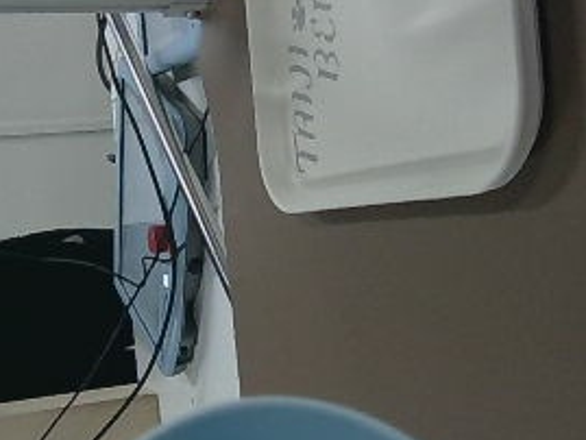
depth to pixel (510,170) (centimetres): 33.5
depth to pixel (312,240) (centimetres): 50.1
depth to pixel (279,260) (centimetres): 54.0
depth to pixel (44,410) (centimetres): 115.4
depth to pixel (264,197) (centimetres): 55.4
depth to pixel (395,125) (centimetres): 41.6
